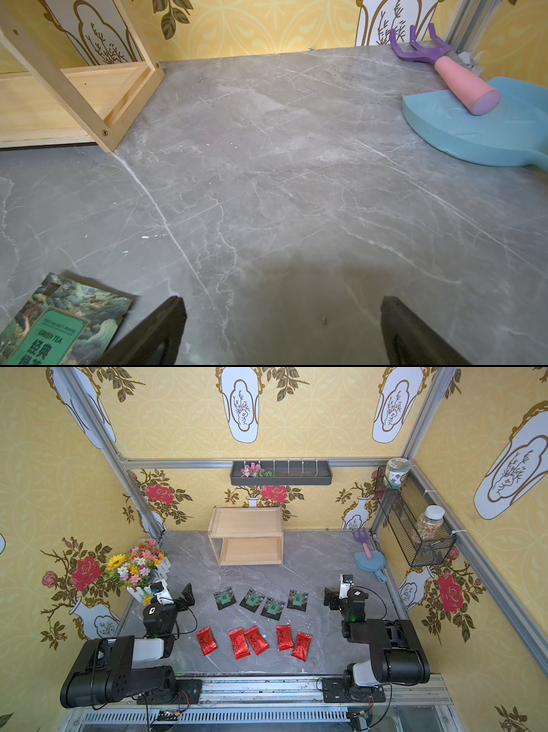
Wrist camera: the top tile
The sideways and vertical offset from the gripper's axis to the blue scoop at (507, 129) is 8.7in right and 1.7in up.
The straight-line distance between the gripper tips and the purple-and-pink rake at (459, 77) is 12.8in.
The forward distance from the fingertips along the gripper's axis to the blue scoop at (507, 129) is 5.7in.
